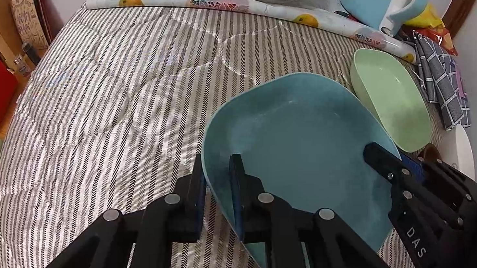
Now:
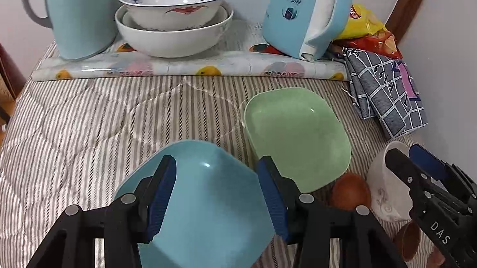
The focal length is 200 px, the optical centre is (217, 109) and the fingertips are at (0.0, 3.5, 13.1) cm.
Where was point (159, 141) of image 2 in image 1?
[263, 78]
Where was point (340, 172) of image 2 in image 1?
[426, 142]
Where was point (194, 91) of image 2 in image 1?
[293, 35]
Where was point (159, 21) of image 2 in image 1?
out of view
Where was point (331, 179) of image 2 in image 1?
[420, 147]
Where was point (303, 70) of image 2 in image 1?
[385, 41]
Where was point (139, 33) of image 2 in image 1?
out of view
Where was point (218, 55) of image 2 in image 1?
[310, 9]
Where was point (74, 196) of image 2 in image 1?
[136, 137]
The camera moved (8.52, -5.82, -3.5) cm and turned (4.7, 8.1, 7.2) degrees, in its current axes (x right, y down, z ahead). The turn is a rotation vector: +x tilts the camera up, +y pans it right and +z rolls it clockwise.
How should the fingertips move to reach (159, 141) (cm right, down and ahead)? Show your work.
In image 1: (263, 78)
Lens distortion: small
Without the rotation = (263, 78) rotated by (-4.7, -8.1, -7.2) degrees = (231, 91)
Parallax in x = 231 - 159 = 72 px
Pixels from centre = 231 - 217 = 14 px
Depth = (focal length * move right - pixels from centre * move ahead) / parallax = (200 * 8.52 - 14 * (-3.5)) / 72 = (1704 - (-49)) / 72 = 1753 / 72 = 24.3 cm
Right of the camera ≈ -7.3 cm
Down from the camera ≈ 4.1 cm
Offset = (right, down, depth) - fingertips = (-7.3, 4.1, 24.3) - (0.0, 3.5, 13.1) = (-7.3, 0.6, 11.2) cm
Between the fingers? no
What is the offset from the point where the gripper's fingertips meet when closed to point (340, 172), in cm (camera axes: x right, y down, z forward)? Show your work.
In image 1: (426, 142)
Lens distortion: too large to triangulate
Depth by eye ≈ 20.7 cm
Right of the camera ≈ 15.5 cm
Down from the camera ≈ 7.8 cm
Offset = (right, down, depth) - fingertips = (15.5, 7.8, 20.7) - (0.0, 3.5, 13.1) = (15.5, 4.3, 7.6) cm
Between the fingers? no
